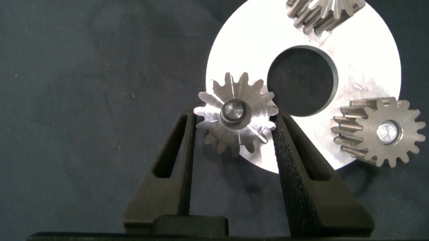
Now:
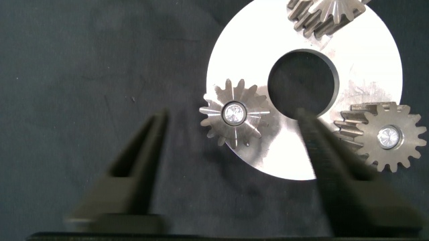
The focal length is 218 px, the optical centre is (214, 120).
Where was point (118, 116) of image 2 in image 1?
[118, 113]
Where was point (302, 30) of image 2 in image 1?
[302, 27]
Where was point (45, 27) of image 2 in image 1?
[44, 24]
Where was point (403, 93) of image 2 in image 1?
[401, 89]
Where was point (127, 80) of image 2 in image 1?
[126, 77]
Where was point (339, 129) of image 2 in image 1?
[339, 124]
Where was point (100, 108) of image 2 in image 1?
[99, 105]
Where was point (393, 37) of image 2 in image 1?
[392, 33]
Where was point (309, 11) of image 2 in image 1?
[309, 8]
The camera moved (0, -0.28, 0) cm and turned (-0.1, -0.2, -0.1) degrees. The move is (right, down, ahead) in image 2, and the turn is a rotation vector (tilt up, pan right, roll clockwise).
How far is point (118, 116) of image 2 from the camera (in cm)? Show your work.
Same point in image 1: (118, 113)
Lens distortion: small
Corrected for the turn = (118, 113) rotated by (0.1, 0.2, 0.1) degrees = (119, 112)
Parallax in y = 112 - 116 = -4 px, too small to triangulate
Depth by eye ≈ 16.9 cm
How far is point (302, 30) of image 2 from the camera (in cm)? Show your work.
Same point in image 1: (302, 27)
Lens distortion: small
Corrected for the turn = (302, 27) rotated by (0.1, 0.2, 0.1) degrees = (303, 27)
Parallax in y = 27 - 30 = -3 px, too small to triangulate
Depth by eye ≈ 15.7 cm
